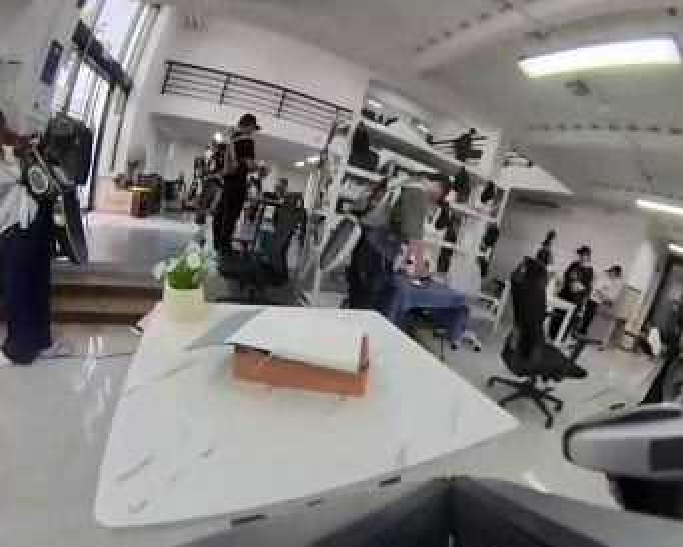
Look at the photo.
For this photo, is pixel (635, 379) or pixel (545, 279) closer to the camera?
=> pixel (545, 279)
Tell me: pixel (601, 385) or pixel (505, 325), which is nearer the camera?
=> pixel (601, 385)
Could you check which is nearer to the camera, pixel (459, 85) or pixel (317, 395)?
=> pixel (317, 395)
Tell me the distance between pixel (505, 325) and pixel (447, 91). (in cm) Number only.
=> 333
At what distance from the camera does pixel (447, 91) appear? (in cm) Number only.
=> 325
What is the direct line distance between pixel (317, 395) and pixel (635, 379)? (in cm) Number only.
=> 469
